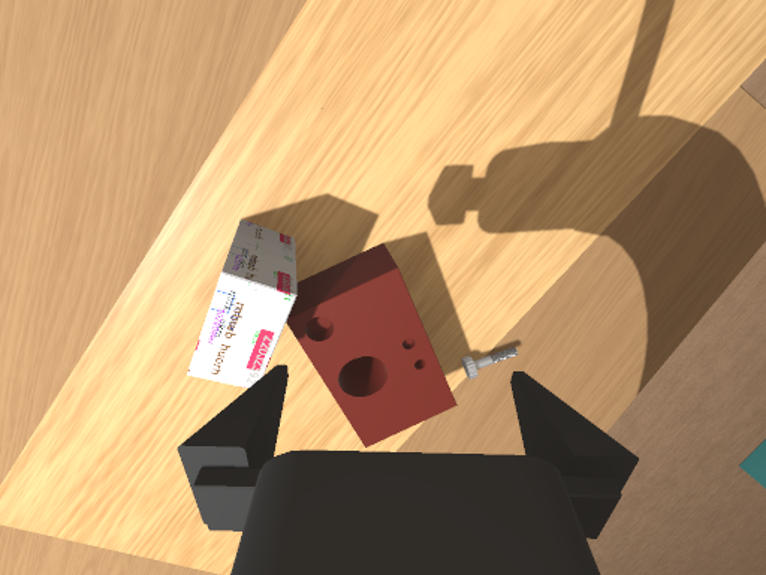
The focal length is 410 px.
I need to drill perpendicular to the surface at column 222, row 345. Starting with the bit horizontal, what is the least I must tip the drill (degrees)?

90°

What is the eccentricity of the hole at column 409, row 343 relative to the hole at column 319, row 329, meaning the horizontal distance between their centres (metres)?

0.063 m

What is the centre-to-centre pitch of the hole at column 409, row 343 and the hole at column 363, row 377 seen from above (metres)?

0.040 m

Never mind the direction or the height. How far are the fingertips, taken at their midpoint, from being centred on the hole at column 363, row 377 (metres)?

0.086 m

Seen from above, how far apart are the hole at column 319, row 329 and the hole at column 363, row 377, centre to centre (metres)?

0.051 m

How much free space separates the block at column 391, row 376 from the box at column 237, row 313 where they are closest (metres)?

0.007 m

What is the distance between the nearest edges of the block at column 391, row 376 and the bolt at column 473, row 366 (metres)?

0.022 m

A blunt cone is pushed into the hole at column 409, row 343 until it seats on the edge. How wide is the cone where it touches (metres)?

0.009 m

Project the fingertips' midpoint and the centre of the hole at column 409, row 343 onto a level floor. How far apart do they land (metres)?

0.071 m

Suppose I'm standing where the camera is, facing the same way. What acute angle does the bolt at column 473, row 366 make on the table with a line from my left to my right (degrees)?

15°

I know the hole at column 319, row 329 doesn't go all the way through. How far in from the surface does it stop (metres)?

0.012 m

